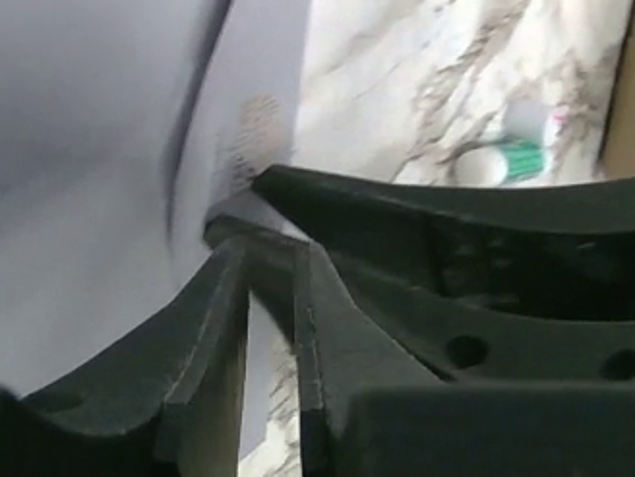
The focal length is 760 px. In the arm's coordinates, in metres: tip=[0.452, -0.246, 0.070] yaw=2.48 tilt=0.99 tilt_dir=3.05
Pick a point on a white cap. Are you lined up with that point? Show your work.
White cap: at (479, 167)
Where the gripper would land if lowered straight down: (104, 190)
Gap right in the image ≈ 0.189 m
Gap up in the image ≈ -0.058 m, ignoring height (the point only appears above the landing spot because of the viewpoint)
Image right, in the arm's axes = (cos(yaw), sin(yaw)) = (cos(2.48), sin(2.48)) = (-0.789, 0.614)
Image up, in the arm's axes = (-sin(yaw), cos(yaw)) = (-0.614, -0.789)
Move = gap right * image right + gap up * image up = 0.189 * (-0.789, 0.614) + (-0.058) * (-0.614, -0.789) = (-0.114, 0.162) m
New position = tip + move = (0.452, -0.246) + (-0.114, 0.162) = (0.338, -0.084) m
Distance to move = sqrt((-0.114)^2 + 0.162^2) = 0.198 m
Lined up (within 0.02 m)? 0.198 >= 0.02, so no
